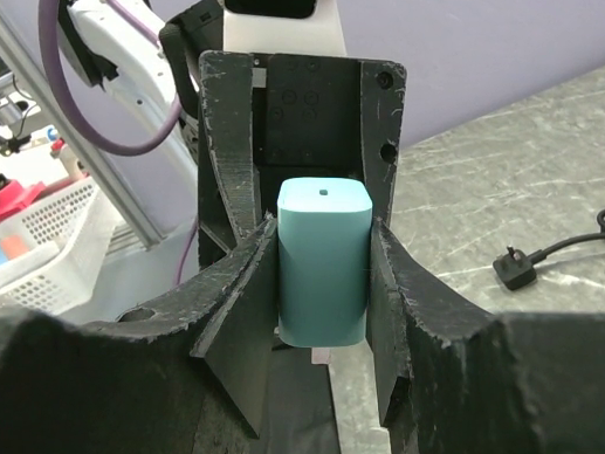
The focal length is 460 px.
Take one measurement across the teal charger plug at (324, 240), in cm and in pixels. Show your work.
Actual span ≈ 5.1 cm
Endpoints: (324, 178), (324, 346)
Span in pixels = 346 − 178 = 168 px
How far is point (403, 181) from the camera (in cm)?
72.2
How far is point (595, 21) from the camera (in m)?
0.812
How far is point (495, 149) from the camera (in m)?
0.705
